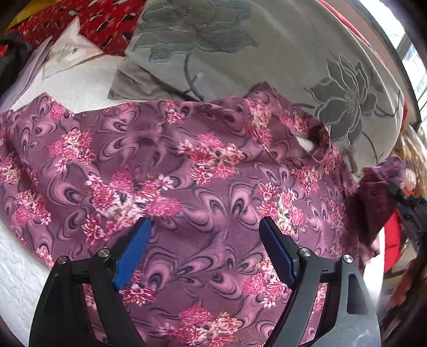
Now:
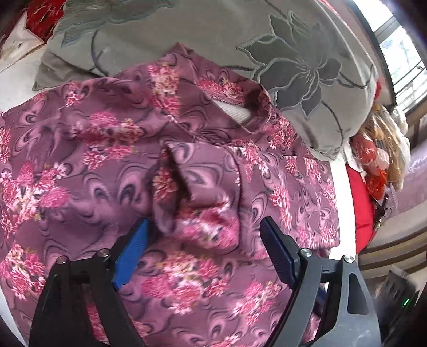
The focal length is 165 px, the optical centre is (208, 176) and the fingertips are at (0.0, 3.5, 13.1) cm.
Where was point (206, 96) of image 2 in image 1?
[291, 131]
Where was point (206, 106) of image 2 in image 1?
[290, 139]
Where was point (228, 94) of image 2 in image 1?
[297, 127]
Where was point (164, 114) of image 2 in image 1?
[259, 143]
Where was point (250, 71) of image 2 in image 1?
[312, 109]
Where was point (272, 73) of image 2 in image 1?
[328, 110]
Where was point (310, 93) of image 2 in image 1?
[354, 125]
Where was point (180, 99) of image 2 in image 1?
[270, 132]
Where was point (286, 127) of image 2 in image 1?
[337, 156]
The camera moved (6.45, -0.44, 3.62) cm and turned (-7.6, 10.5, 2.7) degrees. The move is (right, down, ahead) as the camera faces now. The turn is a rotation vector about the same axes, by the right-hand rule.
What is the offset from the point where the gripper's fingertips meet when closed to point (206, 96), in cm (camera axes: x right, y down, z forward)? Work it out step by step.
Same point in image 1: (291, 131)
Lens distortion: too large to triangulate
Estimated depth: about 14.8 cm
Right of the camera: about -0.2 cm
Down from the camera: about -7.8 cm
From the fingertips = (right, down, depth) - fingertips = (-0.2, -7.8, 14.8) - (0.0, 3.5, 13.1) = (-0.2, -11.3, 1.7) cm
Between the fingers? no
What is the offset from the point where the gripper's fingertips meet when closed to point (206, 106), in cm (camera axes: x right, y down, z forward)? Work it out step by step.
Same point in image 1: (290, 139)
Lens distortion: too large to triangulate
Estimated depth: about 15.0 cm
Right of the camera: about -0.2 cm
Down from the camera: about -6.8 cm
From the fingertips = (right, down, depth) - fingertips = (-0.2, -6.8, 15.0) - (0.0, 3.5, 13.1) = (-0.2, -10.3, 1.9) cm
Between the fingers? no
